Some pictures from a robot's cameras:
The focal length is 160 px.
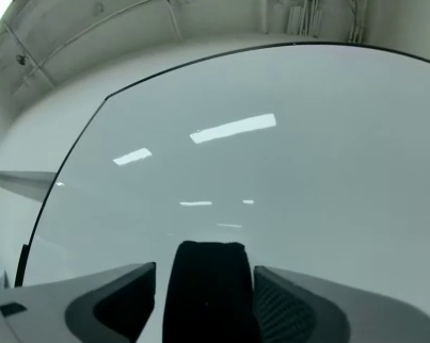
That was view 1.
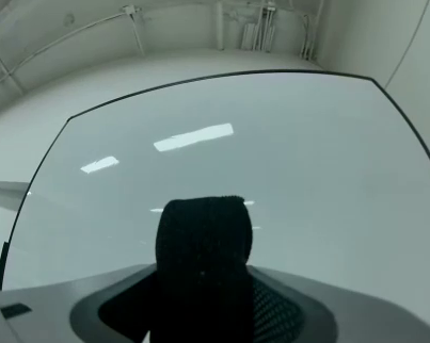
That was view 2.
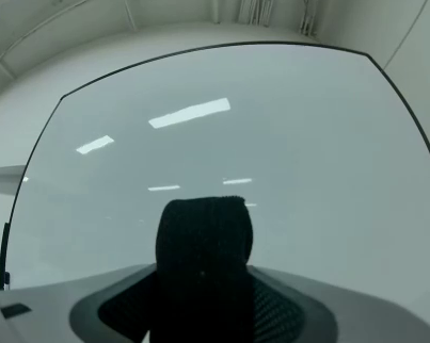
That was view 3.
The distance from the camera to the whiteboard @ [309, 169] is 8.7 inches.
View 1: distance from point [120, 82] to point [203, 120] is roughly 47.4 inches
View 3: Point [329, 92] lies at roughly 11.2 inches from the camera.
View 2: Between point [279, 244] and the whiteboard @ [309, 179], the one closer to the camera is point [279, 244].
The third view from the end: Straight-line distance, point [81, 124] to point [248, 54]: 39.8 inches.
